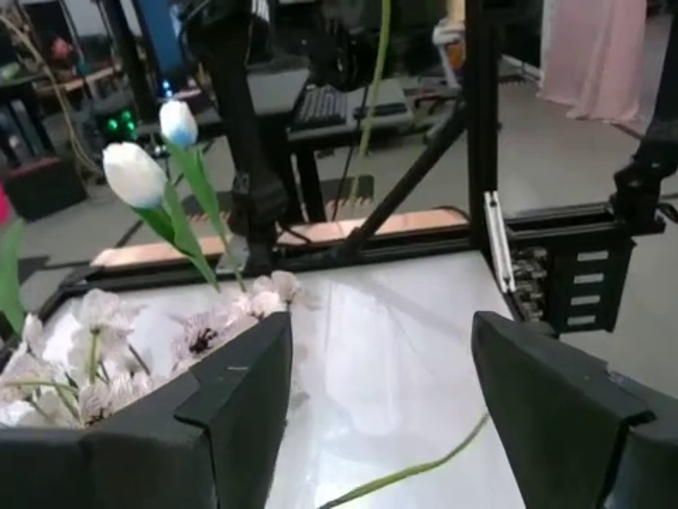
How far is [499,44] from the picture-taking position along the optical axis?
610mm

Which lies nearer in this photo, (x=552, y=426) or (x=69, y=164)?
(x=552, y=426)

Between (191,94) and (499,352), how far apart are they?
4.716ft

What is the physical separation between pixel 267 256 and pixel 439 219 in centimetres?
33.2

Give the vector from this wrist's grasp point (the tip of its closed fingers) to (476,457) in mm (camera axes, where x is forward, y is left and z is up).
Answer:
(327, -122, -175)

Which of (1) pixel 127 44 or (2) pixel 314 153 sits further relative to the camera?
(2) pixel 314 153

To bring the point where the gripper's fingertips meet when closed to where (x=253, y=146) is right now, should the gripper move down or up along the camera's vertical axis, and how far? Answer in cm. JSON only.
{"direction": "up", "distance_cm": 18.0}

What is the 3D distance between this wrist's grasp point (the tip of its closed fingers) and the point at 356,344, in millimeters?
503

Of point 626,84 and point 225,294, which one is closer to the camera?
point 225,294

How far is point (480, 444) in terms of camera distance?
0.45 meters

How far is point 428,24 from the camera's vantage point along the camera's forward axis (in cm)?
34.4

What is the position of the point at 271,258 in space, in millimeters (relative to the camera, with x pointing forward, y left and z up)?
(793, 116, -6)

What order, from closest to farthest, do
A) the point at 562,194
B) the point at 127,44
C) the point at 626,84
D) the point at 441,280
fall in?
the point at 441,280
the point at 127,44
the point at 562,194
the point at 626,84

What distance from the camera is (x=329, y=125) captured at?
4.449ft

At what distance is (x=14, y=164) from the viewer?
4026 mm

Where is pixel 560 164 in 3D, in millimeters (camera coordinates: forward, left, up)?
(3288, -1595, 648)

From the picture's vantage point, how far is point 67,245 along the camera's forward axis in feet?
10.85

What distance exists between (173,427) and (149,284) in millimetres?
807

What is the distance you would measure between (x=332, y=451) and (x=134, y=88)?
124.9cm

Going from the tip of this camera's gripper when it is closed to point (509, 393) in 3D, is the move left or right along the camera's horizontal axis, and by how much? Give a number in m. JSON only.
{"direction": "right", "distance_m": 0.022}

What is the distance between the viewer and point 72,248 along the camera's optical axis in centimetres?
324.4

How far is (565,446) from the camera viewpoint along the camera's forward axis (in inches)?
2.74

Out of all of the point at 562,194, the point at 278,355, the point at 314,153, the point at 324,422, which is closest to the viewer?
the point at 278,355

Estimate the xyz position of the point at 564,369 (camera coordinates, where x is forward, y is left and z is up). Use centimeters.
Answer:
(7.3, -3.6, -1.9)

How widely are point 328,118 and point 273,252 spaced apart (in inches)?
28.67

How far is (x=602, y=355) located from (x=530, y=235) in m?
1.23

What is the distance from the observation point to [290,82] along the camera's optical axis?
1.63 m
